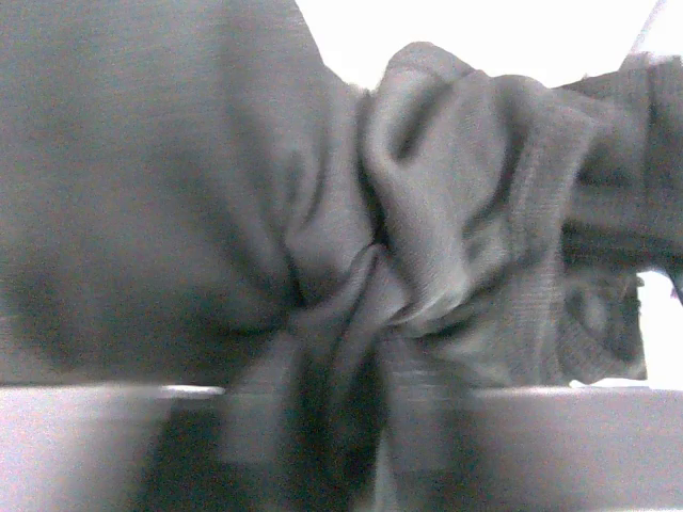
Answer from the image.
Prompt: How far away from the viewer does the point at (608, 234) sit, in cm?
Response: Estimated at 14.4 centimetres.

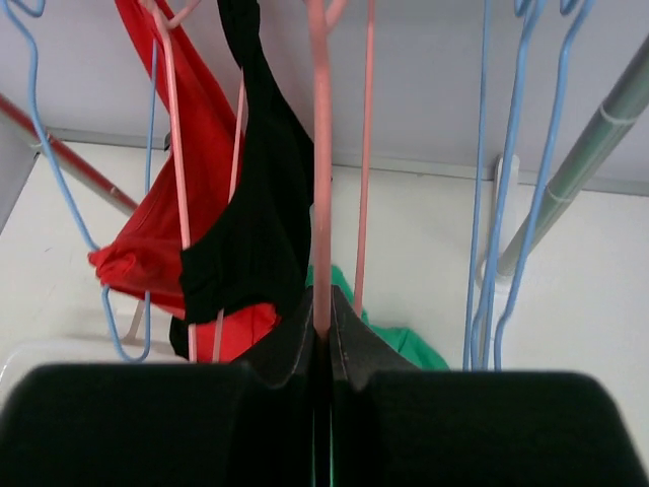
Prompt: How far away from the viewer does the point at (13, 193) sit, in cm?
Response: Estimated at 73.2 centimetres.

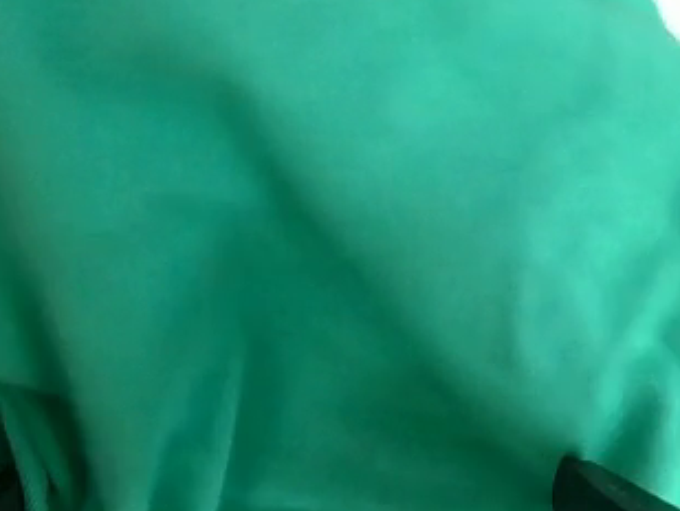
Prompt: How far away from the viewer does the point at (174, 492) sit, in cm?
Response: Estimated at 12.1 centimetres.

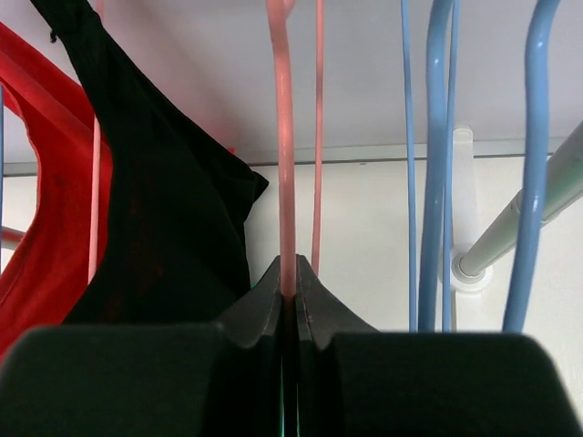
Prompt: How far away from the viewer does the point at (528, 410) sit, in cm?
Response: Estimated at 2.9 centimetres.

